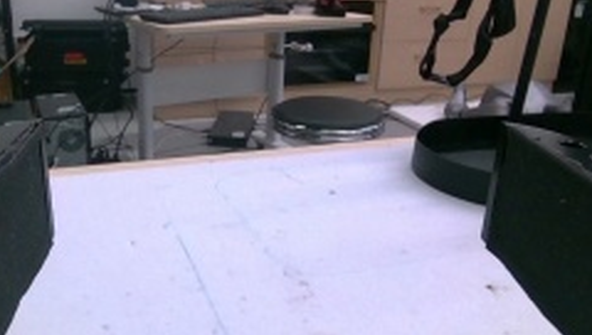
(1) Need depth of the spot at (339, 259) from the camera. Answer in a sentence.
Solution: It's roughly 36.5cm from the lens.
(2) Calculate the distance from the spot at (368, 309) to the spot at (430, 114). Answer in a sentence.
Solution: It comes to 280.1cm.
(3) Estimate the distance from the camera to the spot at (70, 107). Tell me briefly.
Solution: Looks like 167.8cm.
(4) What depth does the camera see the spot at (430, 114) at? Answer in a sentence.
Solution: I'd say 301.2cm.
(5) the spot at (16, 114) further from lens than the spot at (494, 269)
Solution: Yes
